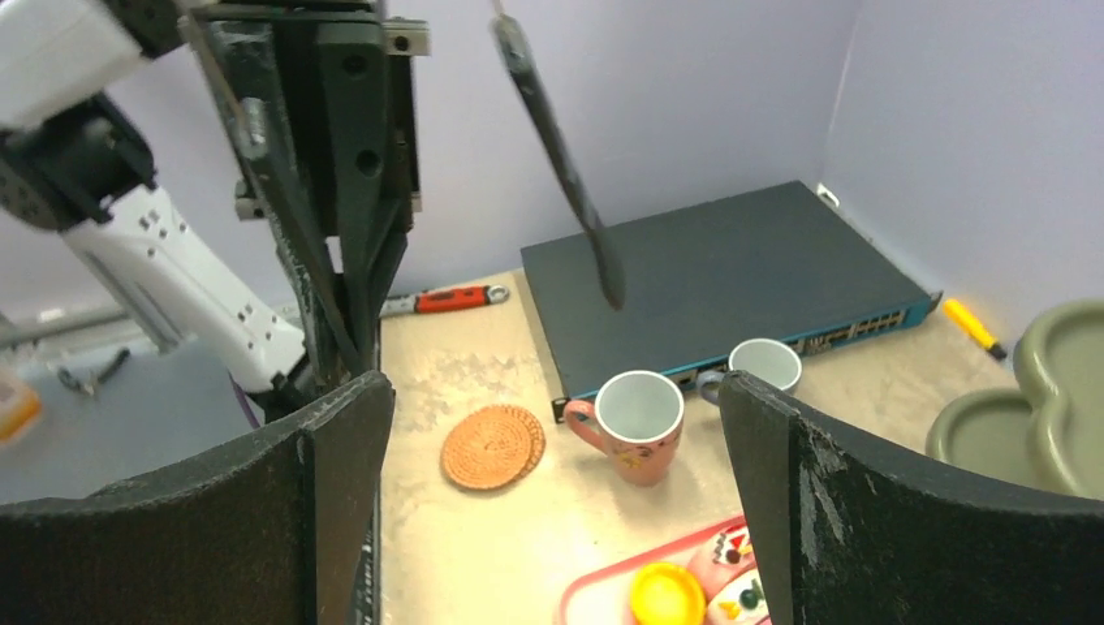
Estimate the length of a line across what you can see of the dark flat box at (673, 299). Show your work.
Actual size ≈ 44.1 cm
Edges: (544, 331), (878, 250)
Size in the image = √((878 - 544)² + (331 - 250)²) = 344 px
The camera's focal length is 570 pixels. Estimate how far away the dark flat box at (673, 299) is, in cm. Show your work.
Depth = focal length · actual size / size in the image = 570 · 44.1 / 344 = 73.1 cm
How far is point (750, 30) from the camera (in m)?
0.747
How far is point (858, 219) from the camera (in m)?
0.865
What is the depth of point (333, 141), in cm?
19.7
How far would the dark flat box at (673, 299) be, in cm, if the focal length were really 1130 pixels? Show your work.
Depth = focal length · actual size / size in the image = 1130 · 44.1 / 344 = 144.9 cm
